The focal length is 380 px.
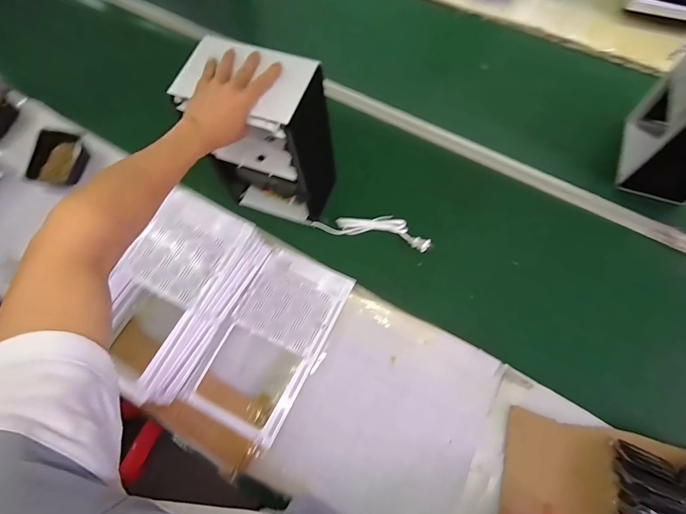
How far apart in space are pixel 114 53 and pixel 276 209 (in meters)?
0.668

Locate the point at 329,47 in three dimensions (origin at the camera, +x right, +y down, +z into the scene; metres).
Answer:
(-0.047, -0.754, 1.352)

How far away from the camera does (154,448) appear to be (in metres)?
1.341

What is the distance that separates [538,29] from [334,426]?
1132 mm

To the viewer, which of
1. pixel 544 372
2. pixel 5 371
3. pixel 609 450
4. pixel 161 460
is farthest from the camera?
pixel 161 460

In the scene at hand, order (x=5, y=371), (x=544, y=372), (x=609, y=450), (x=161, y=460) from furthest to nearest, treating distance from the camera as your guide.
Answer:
(x=161, y=460)
(x=544, y=372)
(x=609, y=450)
(x=5, y=371)

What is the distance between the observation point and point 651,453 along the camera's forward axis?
622 mm

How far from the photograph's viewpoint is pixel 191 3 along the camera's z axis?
1300mm

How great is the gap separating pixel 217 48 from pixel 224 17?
90.1 cm

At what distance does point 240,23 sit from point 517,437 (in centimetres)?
148.5

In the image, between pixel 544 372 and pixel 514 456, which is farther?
pixel 544 372

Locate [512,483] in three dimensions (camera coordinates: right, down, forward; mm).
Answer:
(294, 393, 652)

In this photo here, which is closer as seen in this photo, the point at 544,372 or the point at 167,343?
the point at 167,343

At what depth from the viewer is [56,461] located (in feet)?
0.720

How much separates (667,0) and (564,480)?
1.138m

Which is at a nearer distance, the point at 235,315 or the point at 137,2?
the point at 235,315

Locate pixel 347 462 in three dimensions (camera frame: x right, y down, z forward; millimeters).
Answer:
(7, 360, 659)

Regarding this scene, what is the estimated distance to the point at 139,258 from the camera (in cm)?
70.9

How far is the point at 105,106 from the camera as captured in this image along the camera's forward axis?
109.1cm

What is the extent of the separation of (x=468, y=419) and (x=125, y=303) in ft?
2.289

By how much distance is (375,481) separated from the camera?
25.55 inches

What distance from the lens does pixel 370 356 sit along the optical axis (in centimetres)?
73.0

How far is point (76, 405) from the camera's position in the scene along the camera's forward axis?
0.793ft
